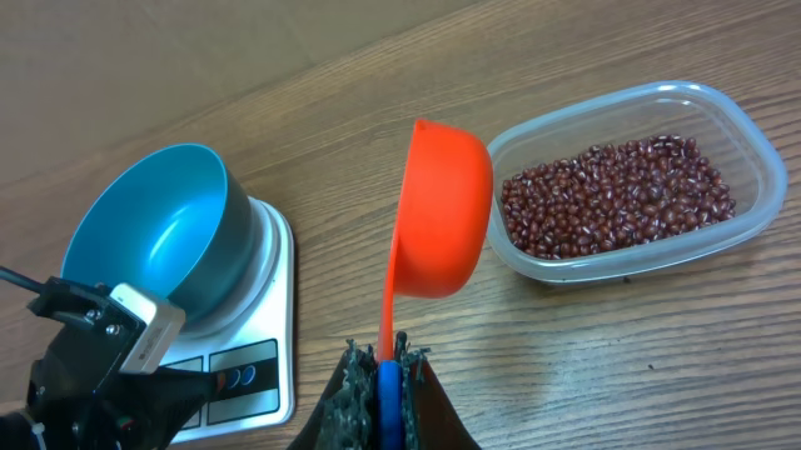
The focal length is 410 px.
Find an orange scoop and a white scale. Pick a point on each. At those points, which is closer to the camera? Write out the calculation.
Orange scoop: pixel (446, 191), depth ≈ 12.0 cm
White scale: pixel (238, 343), depth ≈ 33.7 cm
Comparison: 12.0 < 33.7
Closer to the camera: orange scoop
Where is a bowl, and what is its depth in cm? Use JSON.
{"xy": [666, 106], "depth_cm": 26.6}
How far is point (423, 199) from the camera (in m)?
0.119
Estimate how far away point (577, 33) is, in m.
0.410
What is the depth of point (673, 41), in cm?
36.5
